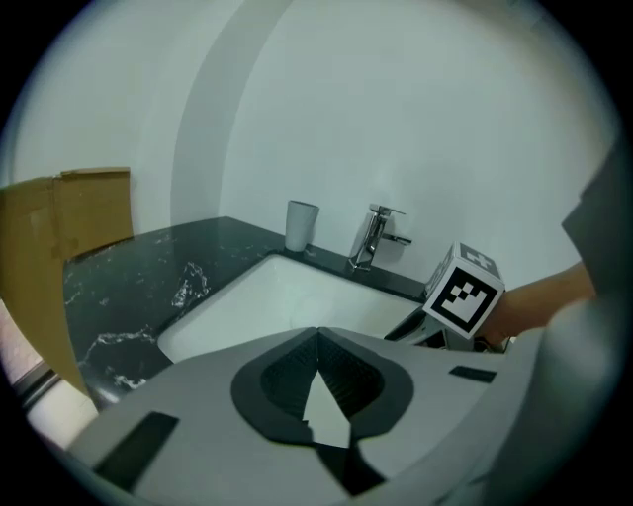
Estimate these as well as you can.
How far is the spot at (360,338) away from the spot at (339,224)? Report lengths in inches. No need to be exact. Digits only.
15

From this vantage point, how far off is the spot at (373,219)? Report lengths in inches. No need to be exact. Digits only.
14

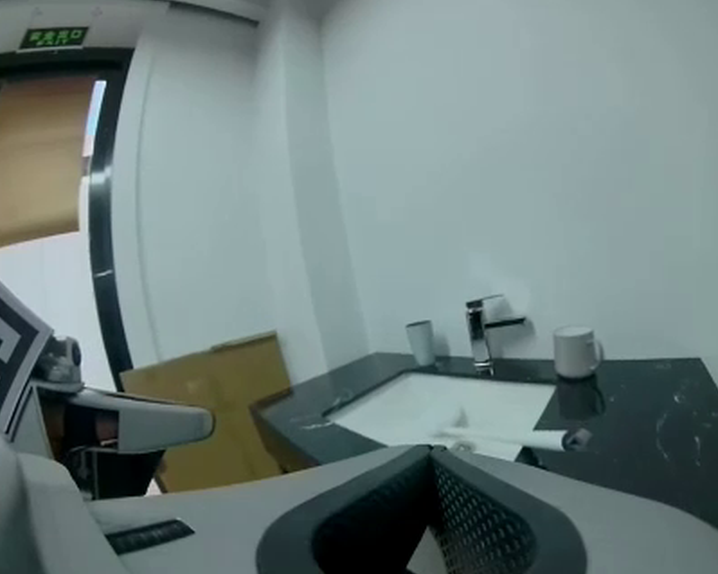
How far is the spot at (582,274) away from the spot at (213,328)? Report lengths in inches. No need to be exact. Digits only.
53

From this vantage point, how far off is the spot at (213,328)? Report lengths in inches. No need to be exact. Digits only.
46

